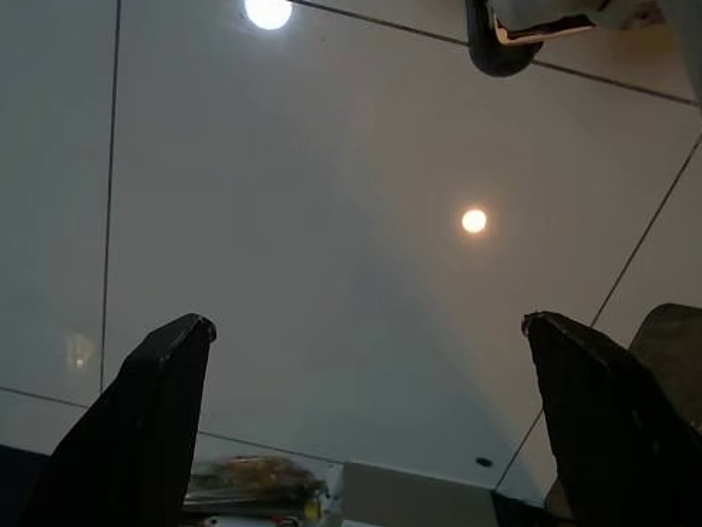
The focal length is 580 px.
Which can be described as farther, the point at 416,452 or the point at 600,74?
the point at 416,452

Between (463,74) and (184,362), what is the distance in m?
0.540

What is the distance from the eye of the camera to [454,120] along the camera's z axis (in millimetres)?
596

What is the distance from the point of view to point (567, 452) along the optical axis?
96 millimetres

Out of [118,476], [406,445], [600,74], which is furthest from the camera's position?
[406,445]

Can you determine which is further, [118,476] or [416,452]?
[416,452]

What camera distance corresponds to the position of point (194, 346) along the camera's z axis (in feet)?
0.321

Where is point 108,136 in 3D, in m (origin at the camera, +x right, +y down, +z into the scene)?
(-0.266, -0.141, 0.622)

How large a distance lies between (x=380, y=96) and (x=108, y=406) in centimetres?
55.3

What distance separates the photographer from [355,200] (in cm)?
65.1

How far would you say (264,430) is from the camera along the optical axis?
843 mm

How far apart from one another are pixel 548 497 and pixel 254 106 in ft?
2.438

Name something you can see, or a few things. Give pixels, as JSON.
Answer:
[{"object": "white floor tiles", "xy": [295, 173]}]

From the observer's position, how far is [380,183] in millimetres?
639

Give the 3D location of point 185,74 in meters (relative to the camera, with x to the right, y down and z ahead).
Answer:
(-0.170, -0.196, 0.586)

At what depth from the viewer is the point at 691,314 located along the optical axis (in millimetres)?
710

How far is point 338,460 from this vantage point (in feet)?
2.867

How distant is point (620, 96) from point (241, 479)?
2.364 ft
